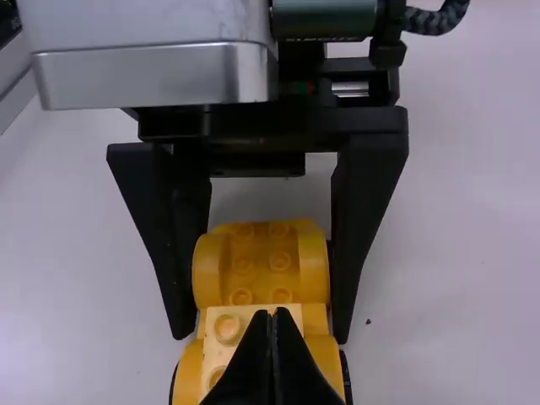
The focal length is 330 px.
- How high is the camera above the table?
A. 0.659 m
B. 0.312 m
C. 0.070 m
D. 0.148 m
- D.
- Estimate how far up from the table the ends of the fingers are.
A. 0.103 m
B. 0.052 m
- B.
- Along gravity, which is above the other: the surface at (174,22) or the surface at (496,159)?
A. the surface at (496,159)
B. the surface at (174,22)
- B.
